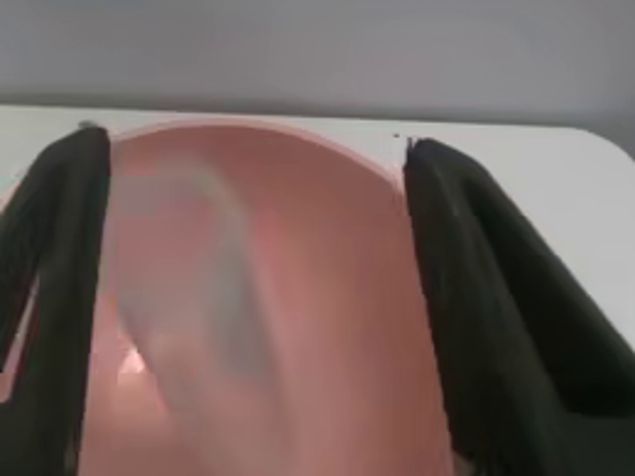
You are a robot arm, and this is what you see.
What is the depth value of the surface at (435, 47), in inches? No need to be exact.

12 in

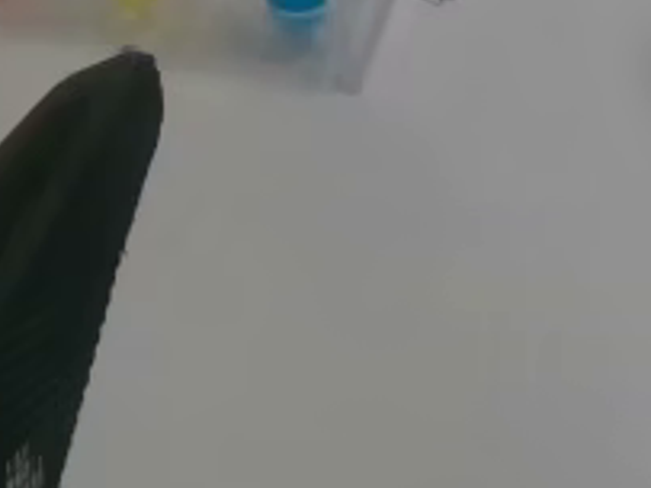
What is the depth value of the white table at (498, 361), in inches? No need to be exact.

14 in

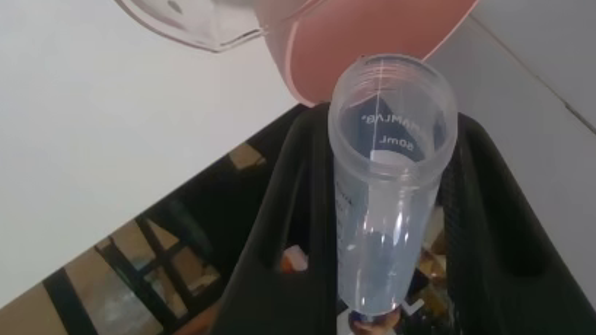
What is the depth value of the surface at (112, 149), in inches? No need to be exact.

12 in

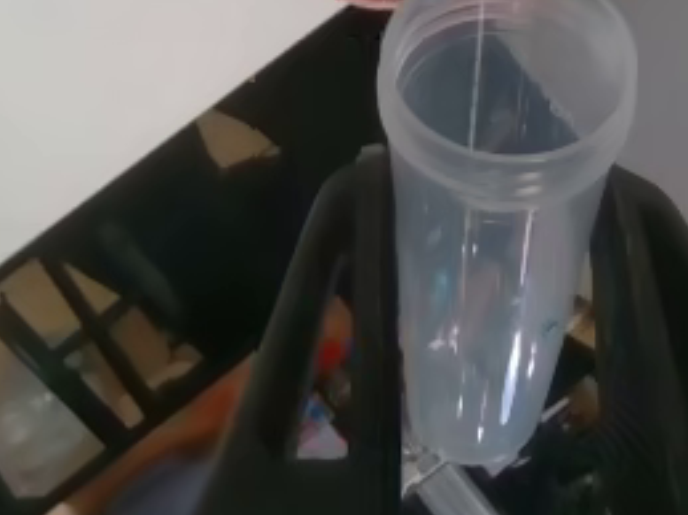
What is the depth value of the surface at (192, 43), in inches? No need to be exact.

14 in

